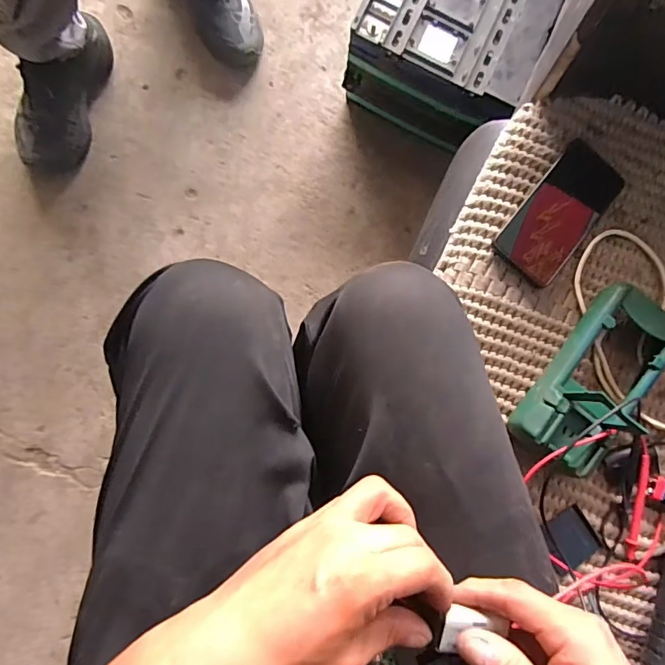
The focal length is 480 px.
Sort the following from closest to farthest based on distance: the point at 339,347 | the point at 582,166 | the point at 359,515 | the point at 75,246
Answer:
the point at 359,515 → the point at 339,347 → the point at 582,166 → the point at 75,246

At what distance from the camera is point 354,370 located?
1.188ft

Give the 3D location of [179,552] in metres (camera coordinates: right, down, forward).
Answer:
(-0.098, 0.145, 0.318)

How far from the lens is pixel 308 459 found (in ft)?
1.203

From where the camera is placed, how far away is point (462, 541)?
315mm

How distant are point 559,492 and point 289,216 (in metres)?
0.659

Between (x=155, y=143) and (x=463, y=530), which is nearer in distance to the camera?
(x=463, y=530)

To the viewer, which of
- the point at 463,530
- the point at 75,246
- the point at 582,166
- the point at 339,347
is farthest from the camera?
the point at 75,246

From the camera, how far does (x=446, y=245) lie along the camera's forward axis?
1.814 ft

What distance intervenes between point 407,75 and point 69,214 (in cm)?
61.8

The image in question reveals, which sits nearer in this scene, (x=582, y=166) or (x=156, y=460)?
(x=156, y=460)

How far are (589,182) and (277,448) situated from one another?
65.6 centimetres

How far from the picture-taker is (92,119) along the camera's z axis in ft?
3.066

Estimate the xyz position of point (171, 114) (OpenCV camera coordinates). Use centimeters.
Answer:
(-28.4, -39.2, 94.3)

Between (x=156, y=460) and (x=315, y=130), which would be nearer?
(x=156, y=460)

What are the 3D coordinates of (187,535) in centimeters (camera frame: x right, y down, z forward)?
(-9.4, 13.6, 32.2)

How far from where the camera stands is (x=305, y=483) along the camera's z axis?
14.20 inches

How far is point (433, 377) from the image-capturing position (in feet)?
1.122

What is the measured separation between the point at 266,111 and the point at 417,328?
2.418ft

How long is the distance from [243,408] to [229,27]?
81.9cm

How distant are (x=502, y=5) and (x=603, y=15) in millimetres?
423

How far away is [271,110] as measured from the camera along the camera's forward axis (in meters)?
0.943

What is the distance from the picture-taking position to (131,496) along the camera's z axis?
0.332 m
